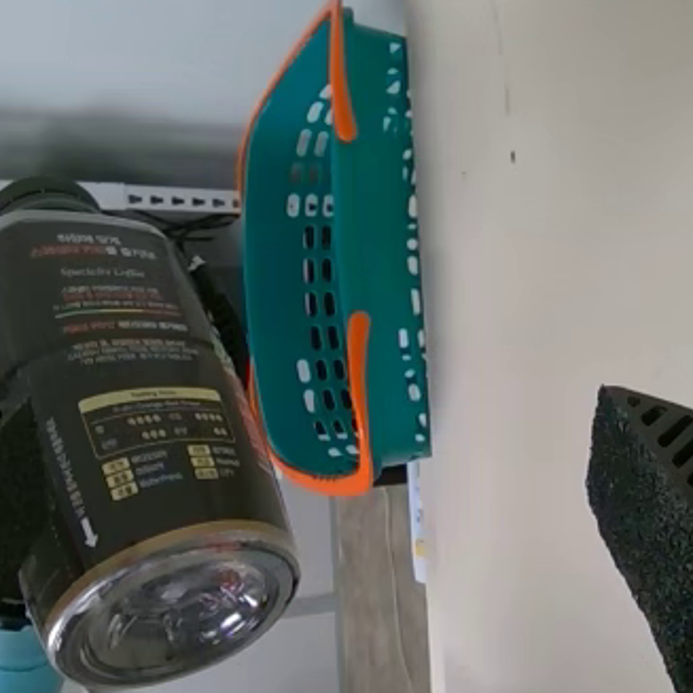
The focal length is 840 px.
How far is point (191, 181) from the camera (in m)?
1.45
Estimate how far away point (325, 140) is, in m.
0.83
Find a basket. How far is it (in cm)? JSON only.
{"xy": [382, 238], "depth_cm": 60.0}
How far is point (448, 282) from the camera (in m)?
0.59
